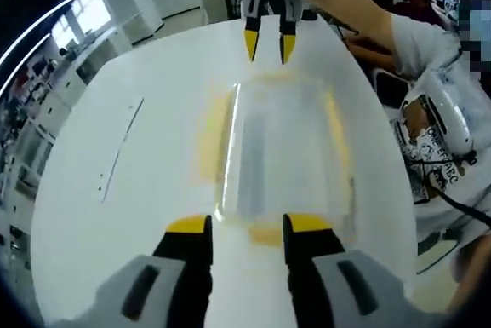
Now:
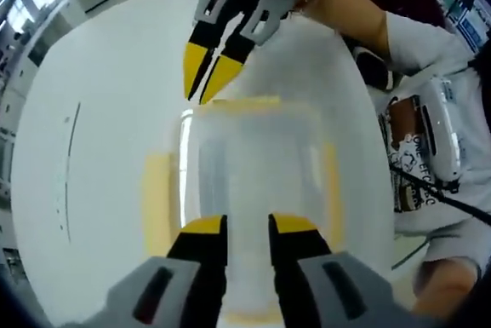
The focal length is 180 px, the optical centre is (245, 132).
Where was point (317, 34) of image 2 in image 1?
[333, 56]
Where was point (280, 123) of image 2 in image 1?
[303, 113]
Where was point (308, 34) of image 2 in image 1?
[325, 57]
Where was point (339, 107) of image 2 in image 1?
[349, 103]
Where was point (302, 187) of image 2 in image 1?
[321, 156]
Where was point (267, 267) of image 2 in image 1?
hidden
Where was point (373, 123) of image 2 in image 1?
[380, 114]
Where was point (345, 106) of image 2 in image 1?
[355, 102]
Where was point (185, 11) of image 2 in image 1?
[231, 43]
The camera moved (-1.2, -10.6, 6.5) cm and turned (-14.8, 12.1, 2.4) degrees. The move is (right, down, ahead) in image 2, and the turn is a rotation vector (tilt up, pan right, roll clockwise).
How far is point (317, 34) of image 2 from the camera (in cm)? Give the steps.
Same point in image 1: (333, 56)
Lens distortion: too large to triangulate
Depth ≈ 30.6 cm
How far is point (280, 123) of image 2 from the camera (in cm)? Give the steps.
Same point in image 1: (303, 113)
Lens distortion: small
Corrected for the turn = (303, 113) rotated by (14.8, -12.1, -2.4) degrees = (263, 64)
Parallax in y = 64 - 123 = -59 px
Pixels from centre = 64 - 132 = -68 px
Depth = (focal length · move down - pixels from centre · move ahead) / parallax = (180 · (-10.6) - (-68) · 6.5) / (-59) = (-1908 - (-442)) / (-59) = -1466 / (-59) = 24.8 cm
